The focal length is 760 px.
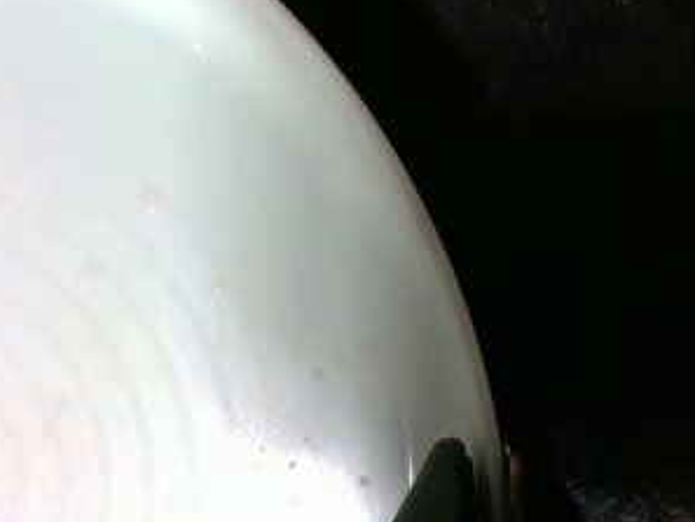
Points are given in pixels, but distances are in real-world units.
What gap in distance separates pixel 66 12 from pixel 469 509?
0.10m

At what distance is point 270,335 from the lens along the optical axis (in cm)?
11.7

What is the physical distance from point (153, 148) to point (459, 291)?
5.2cm

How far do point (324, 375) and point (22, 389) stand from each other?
50 millimetres

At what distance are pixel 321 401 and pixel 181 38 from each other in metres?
0.06

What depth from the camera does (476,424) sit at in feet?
0.34

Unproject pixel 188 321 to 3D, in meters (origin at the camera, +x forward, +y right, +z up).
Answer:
(0.121, -0.023, -0.009)

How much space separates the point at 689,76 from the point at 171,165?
3.01 inches

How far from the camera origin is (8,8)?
12.6 centimetres

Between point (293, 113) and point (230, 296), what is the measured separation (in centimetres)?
2.9

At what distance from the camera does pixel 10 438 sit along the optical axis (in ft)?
0.43

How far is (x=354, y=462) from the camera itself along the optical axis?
11.5 centimetres

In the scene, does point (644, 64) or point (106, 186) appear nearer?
point (644, 64)

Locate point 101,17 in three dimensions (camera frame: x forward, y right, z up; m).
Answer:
(0.121, -0.037, 0.037)

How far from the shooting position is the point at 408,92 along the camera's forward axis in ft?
0.35

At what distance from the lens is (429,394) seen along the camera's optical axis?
10.9cm

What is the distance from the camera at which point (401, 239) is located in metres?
0.11

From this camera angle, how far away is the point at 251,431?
4.70 inches

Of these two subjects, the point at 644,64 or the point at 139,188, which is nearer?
the point at 644,64

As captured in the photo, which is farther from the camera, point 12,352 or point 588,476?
point 12,352

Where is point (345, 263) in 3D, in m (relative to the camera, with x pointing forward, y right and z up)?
(0.113, 0.000, 0.000)
